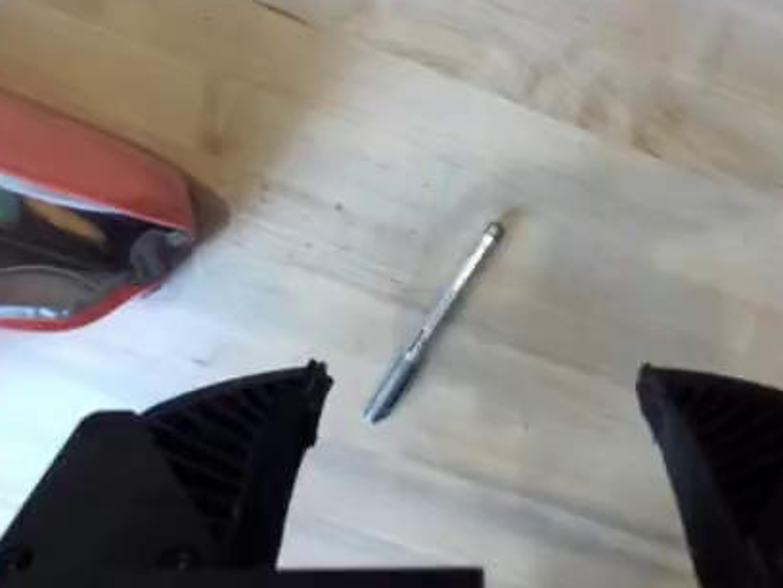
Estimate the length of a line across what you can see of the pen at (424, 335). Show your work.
Actual size ≈ 14.4 cm
Edges: (371, 419), (496, 222)
Size in pixels = √((496 - 371)² + (419 - 222)²) = 233 px
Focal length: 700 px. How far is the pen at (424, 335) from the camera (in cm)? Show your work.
Distance = focal length × actual size / size in pixels = 700 × 14.4 / 233 = 43.3 cm
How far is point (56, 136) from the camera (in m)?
0.342
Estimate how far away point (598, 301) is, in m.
0.428
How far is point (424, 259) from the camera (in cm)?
42.1
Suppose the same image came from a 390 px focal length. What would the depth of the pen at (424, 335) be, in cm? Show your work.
Distance = focal length × actual size / size in pixels = 390 × 14.4 / 233 = 24.1 cm
